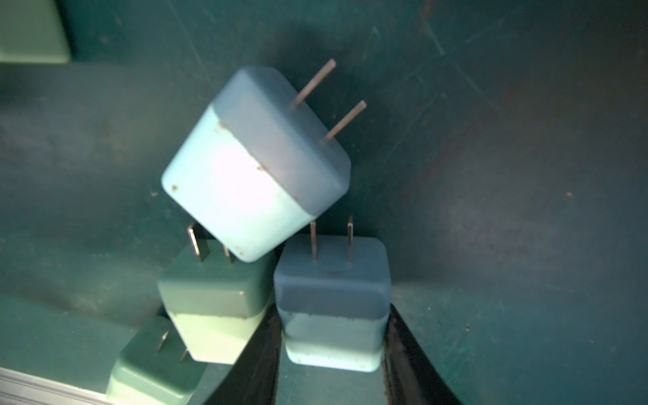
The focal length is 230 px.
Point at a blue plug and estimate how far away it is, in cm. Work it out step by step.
Pixel: (333, 305)
Edge pixels: (275, 300), (390, 300)
Size in pixels = 390 - 275 = 115 px
True size ≈ 4.0 cm
Depth = focal length × true size / size in pixels = 230 × 4.0 / 115 = 8.0 cm
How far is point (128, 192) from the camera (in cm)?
10.3
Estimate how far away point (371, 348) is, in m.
0.082
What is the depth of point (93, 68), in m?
0.083
